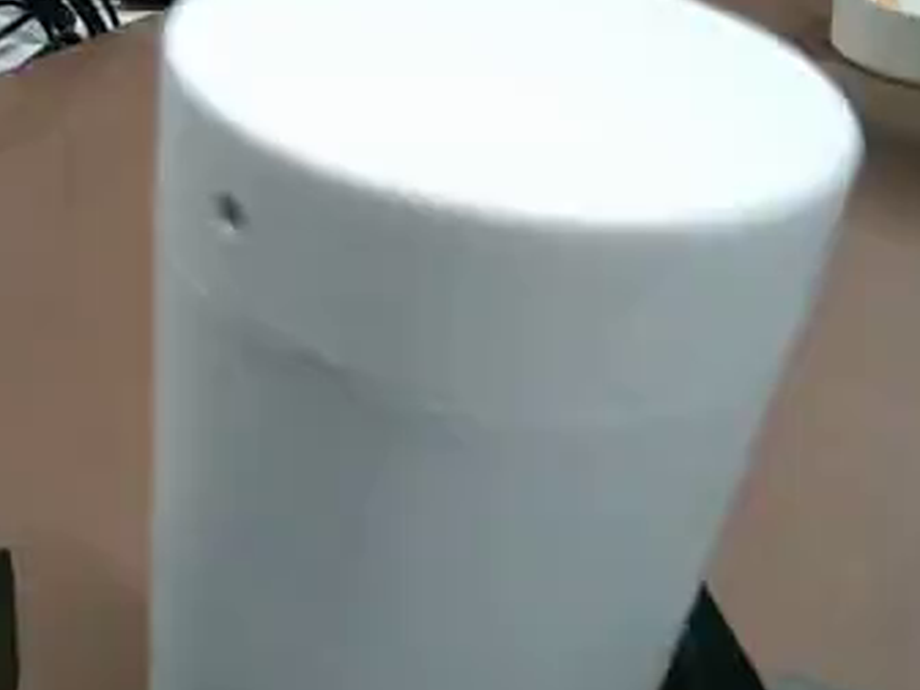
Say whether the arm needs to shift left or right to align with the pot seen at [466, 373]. right
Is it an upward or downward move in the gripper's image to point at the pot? up
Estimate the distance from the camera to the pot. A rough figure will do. 7 cm
